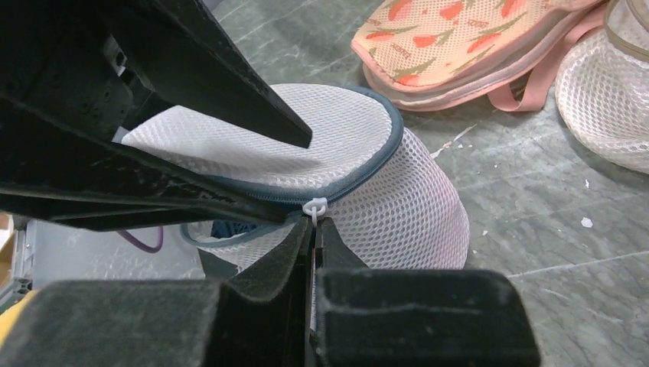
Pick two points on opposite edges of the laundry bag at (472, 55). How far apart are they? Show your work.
Real size ≈ 17.8 cm
Endpoints: (359, 55), (564, 55)
Apparent size = 564 − 359 = 205 px
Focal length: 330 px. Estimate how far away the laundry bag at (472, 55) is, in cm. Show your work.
Depth = focal length × real size ÷ apparent size = 330 × 17.8 ÷ 205 = 28.7 cm
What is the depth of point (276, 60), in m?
0.471
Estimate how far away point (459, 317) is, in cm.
3.1
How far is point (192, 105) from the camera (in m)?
0.139
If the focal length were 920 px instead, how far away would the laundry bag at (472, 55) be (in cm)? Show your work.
Depth = focal length × real size ÷ apparent size = 920 × 17.8 ÷ 205 = 79.9 cm
